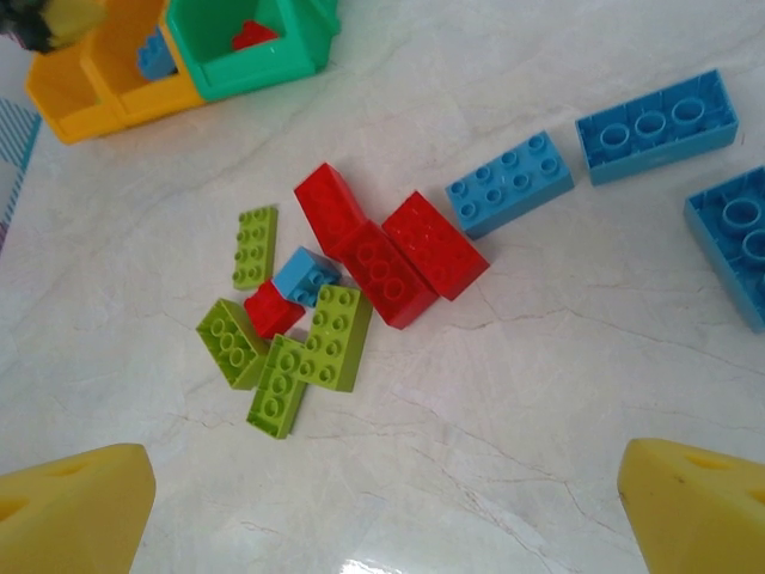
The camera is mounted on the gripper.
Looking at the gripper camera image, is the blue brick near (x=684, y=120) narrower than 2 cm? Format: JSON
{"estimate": false}
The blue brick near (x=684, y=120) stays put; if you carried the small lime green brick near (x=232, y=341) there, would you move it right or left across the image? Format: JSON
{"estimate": "right"}
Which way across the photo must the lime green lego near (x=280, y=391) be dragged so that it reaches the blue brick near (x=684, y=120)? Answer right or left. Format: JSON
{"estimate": "right"}
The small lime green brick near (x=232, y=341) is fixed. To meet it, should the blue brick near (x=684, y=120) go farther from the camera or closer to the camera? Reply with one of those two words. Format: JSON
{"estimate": "farther"}
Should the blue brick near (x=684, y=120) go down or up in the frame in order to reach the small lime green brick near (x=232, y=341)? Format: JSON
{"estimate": "down"}
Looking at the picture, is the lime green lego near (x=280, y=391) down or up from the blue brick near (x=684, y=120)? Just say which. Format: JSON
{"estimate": "down"}
